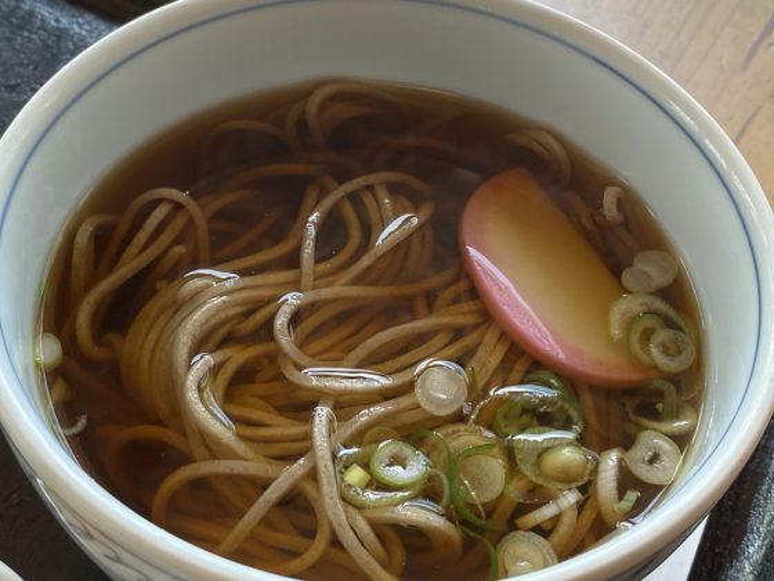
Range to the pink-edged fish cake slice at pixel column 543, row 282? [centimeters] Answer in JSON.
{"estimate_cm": 30.6}
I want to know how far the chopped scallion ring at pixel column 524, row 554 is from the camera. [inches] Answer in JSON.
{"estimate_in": 10.7}
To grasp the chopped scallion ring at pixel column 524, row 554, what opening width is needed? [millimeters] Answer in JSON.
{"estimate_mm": 11}
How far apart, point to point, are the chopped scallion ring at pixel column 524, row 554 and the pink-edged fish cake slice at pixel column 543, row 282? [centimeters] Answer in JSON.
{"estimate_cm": 6.2}
